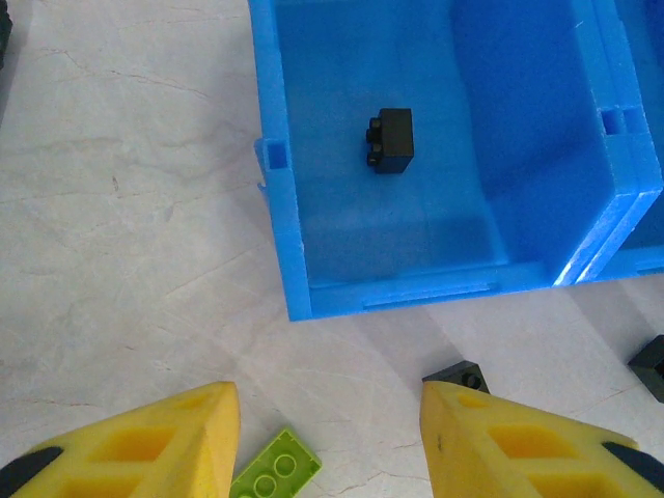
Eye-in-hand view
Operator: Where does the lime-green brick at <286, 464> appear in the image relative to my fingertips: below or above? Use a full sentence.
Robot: The lime-green brick at <286, 464> appears below the fingertips in the image.
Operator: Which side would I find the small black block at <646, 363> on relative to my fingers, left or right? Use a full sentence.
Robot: With the gripper as reference, the small black block at <646, 363> sits to the right.
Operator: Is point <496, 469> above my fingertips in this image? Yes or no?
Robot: No.
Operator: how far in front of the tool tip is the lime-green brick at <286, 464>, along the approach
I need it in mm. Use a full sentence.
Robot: For the fingertips to be even with the lime-green brick at <286, 464>, the arm must advance 91 millimeters.
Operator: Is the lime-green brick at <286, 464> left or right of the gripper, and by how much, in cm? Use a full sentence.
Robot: To be in line with the lime-green brick at <286, 464>, the fingertips should slide 2.4 centimeters to the left.
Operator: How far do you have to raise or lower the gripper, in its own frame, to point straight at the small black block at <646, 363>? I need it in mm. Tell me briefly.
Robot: It's 103 millimeters down in the gripper's frame.
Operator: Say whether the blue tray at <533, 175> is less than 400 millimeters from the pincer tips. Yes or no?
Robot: Yes.
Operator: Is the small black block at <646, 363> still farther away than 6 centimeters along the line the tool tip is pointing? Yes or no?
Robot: Yes.
